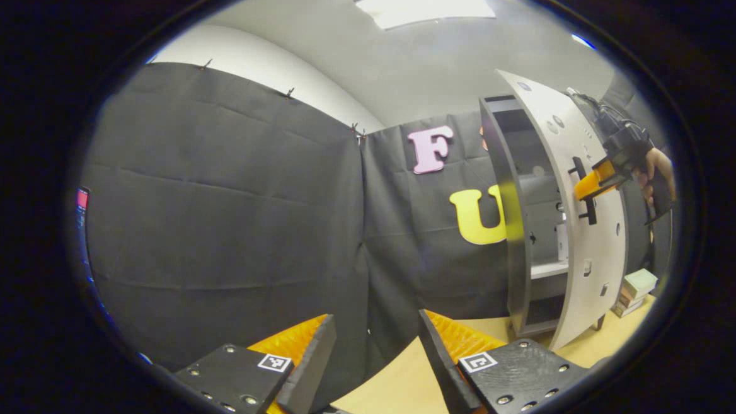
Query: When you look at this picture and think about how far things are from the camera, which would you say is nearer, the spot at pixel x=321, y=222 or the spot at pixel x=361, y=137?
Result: spot at pixel x=321, y=222
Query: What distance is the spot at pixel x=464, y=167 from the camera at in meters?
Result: 1.087
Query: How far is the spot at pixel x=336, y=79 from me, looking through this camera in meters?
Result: 2.244
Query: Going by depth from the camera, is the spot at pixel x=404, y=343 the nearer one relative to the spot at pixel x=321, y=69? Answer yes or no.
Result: Yes
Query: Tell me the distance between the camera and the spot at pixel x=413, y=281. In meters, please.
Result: 1.016
